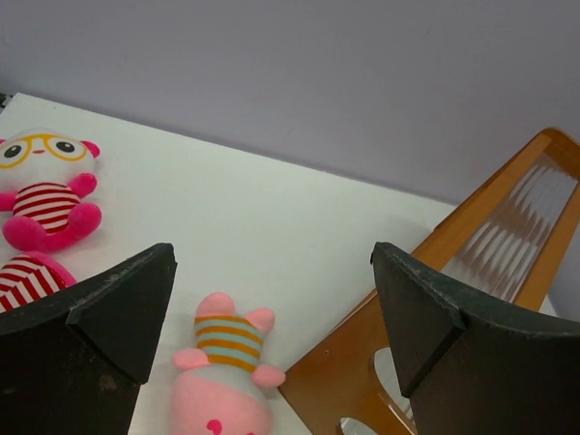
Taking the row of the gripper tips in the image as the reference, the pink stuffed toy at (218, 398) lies below it.
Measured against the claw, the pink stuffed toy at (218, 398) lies left.
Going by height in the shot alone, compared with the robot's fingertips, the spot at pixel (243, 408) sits lower.
